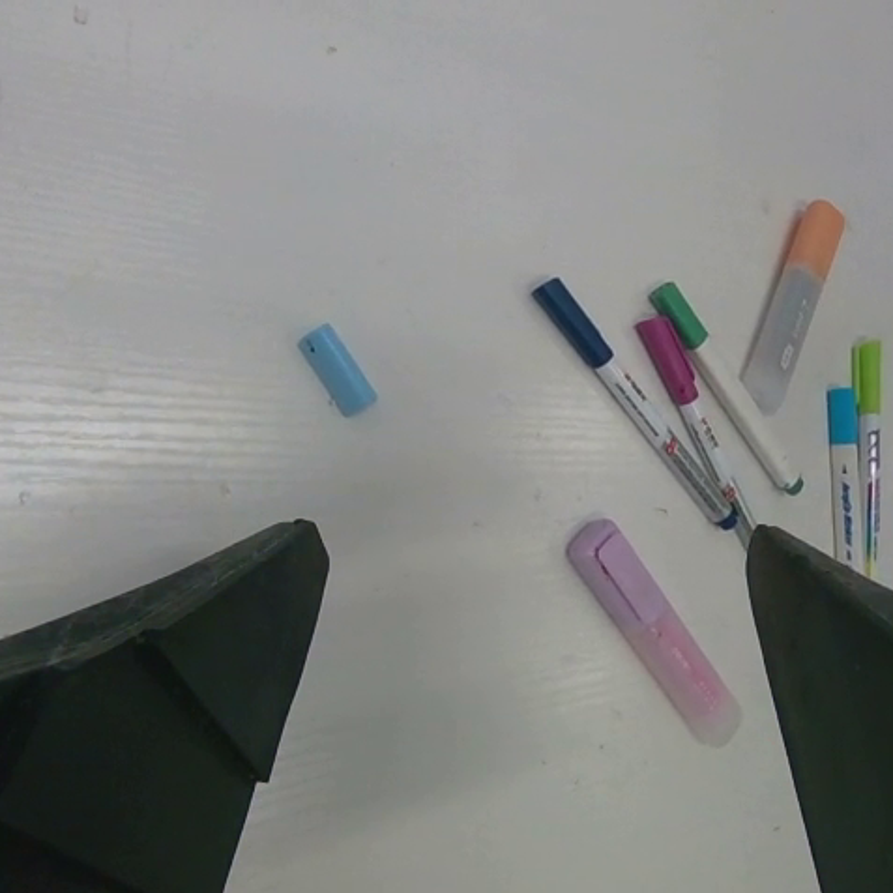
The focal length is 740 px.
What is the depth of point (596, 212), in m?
0.31
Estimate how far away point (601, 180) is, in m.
0.32
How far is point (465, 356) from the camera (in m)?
0.28
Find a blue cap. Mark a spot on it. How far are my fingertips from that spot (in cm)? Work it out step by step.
Where the fingertips would meet: at (532, 536), depth ≈ 15.0 cm
Blue cap: at (556, 300), depth ≈ 28.9 cm
Ahead = object depth - fingertip depth = 28.9 - 15.0 = 13.9 cm
Right of the fingertips ≈ 0.5 cm
Down from the fingertips ≈ -7.7 cm
Distance = √(ahead² + right² + down²) = √(13.9² + 0.5² + (-7.7)²) = 15.9 cm
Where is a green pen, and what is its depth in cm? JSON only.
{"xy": [869, 351], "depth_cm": 39.8}
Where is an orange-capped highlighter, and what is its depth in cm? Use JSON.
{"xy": [768, 369], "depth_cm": 34.9}
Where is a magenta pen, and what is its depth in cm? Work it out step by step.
Position in the image: (603, 556)
Opposite edges: (634, 649), (679, 617)
Size in the image = √((679 - 634)² + (649 - 617)²) = 55 px
Physical size ≈ 2.3 cm
Depth = focal length × physical size / size in the image = 740 × 2.3 / 55 = 30.9 cm
